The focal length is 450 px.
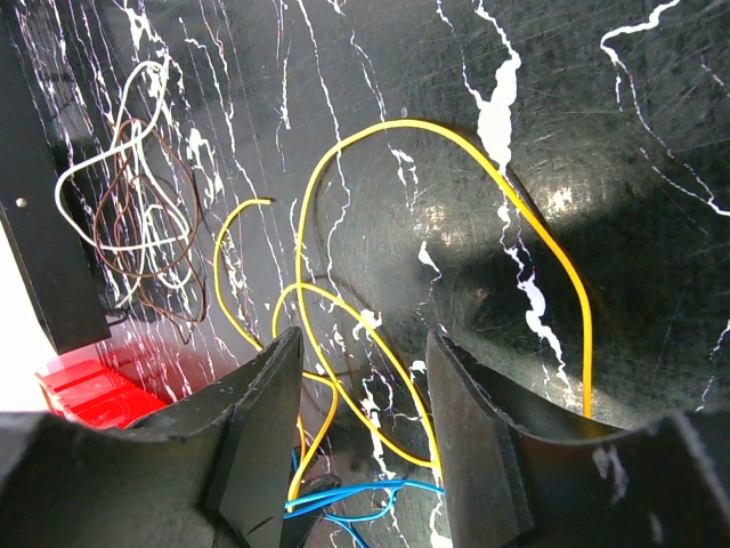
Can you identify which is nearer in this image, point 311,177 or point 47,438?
point 47,438

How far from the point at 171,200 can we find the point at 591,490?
311 mm

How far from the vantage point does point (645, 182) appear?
0.104 m

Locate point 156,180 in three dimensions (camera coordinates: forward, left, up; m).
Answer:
(0.312, 0.149, 0.069)

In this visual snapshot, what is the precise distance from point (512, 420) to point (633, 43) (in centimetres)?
8.6

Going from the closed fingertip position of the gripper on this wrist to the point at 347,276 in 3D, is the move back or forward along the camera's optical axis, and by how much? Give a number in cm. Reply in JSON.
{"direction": "forward", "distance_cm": 4.4}

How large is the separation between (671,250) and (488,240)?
49 mm

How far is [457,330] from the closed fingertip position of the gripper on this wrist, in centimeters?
3.4

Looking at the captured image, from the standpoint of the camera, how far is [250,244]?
244mm

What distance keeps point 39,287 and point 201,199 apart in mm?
262

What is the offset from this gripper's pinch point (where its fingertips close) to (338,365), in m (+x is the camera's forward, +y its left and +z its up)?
(0.070, 0.014, -0.023)

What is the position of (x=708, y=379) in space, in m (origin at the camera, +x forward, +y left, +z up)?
(0.107, -0.082, -0.024)

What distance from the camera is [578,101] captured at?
10.9 centimetres

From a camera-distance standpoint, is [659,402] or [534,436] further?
[659,402]

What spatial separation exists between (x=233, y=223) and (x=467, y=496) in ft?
0.664

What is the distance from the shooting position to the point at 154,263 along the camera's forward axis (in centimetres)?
34.6

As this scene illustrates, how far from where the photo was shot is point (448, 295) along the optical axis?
0.512 ft

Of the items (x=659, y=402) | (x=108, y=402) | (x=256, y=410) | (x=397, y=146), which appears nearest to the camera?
(x=256, y=410)

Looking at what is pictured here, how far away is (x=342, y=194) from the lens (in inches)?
7.08

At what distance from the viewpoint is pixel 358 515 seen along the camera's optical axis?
250 mm

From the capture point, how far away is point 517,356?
144mm

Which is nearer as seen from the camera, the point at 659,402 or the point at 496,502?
the point at 496,502

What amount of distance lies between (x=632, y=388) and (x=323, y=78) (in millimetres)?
146

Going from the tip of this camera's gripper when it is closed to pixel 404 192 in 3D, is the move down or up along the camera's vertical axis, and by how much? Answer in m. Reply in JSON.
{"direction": "up", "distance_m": 0.050}

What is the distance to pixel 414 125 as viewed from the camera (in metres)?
0.144

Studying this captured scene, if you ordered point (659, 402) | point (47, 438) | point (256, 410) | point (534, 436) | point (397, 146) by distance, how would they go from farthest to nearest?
point (397, 146)
point (659, 402)
point (256, 410)
point (534, 436)
point (47, 438)

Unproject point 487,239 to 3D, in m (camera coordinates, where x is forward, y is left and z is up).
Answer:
(0.139, -0.037, 0.012)
